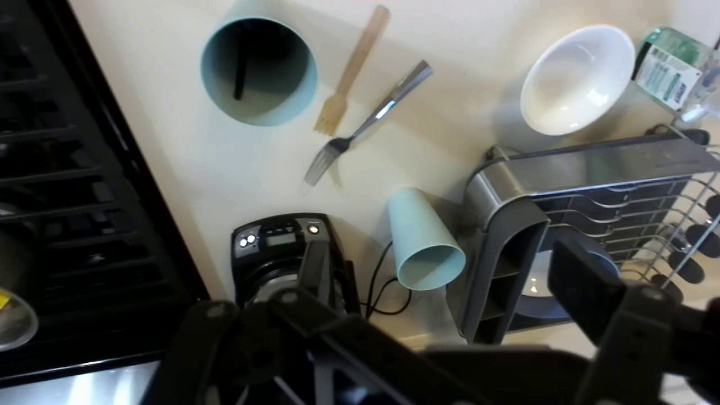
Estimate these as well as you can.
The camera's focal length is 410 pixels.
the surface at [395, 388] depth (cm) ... 7.5
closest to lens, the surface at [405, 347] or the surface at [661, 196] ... surface at [405, 347]
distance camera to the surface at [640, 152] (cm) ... 52.6
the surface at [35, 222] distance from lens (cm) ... 50.4
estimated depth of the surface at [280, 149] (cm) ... 51.8
